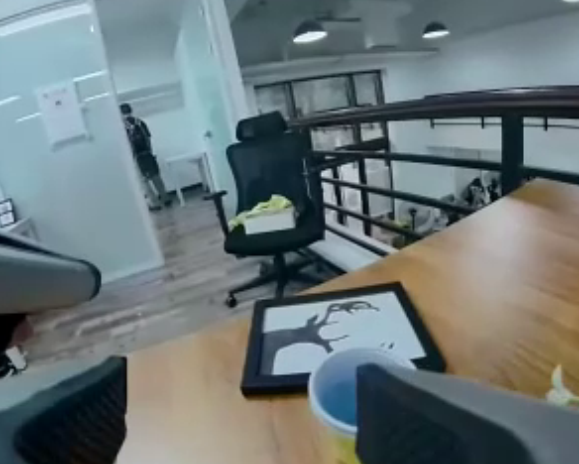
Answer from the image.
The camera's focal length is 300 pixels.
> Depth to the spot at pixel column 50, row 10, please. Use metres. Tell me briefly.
1.56 meters from the camera.
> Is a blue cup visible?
Yes.
